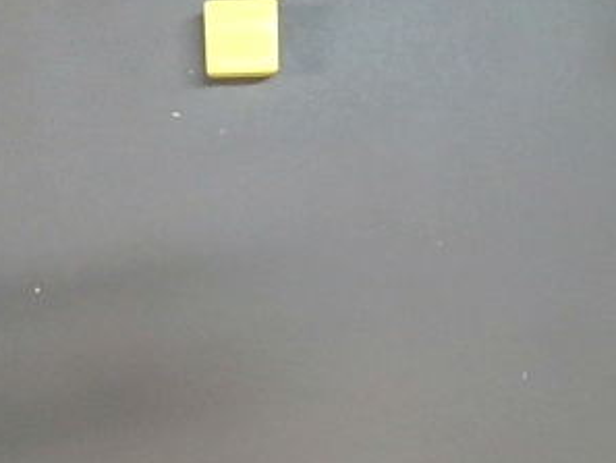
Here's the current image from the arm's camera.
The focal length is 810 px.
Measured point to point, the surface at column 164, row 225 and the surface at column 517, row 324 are 11.3 in apart.
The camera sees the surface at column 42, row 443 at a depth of 24.6 in.
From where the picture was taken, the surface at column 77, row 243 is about 23.9 in away.
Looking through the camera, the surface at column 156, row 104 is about 23.7 in away.
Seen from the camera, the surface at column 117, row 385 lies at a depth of 24.6 in.
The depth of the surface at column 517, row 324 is 25.5 in.
